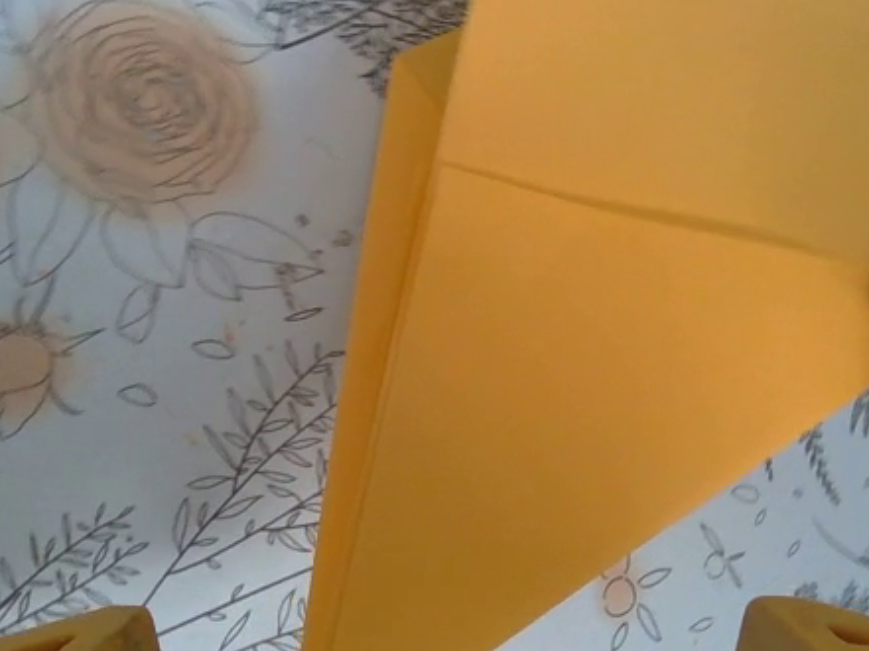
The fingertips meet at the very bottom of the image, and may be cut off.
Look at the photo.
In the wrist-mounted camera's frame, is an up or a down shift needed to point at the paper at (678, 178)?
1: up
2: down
1
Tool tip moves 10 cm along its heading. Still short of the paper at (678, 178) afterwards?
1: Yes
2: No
2
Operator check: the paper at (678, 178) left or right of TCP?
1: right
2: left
1
